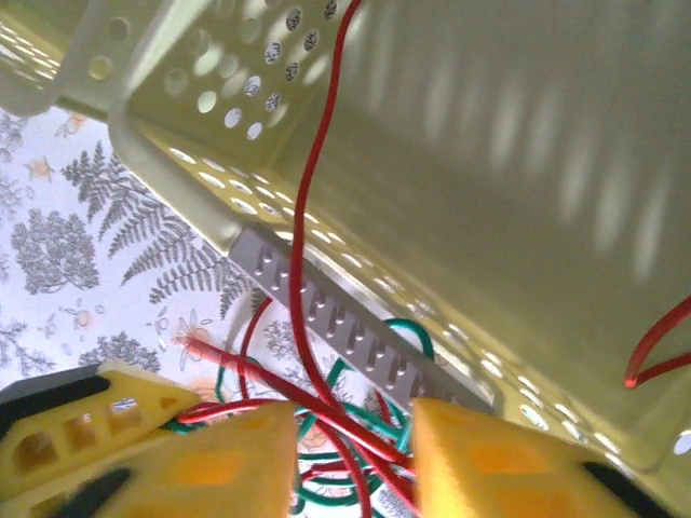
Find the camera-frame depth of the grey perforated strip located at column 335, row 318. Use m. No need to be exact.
0.11 metres
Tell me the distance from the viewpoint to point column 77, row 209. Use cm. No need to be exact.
25 centimetres
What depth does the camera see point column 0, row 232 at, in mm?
265 millimetres
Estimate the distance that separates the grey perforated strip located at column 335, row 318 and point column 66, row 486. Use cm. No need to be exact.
10 centimetres
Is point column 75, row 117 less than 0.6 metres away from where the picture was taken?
yes
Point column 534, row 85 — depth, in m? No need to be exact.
0.17 metres
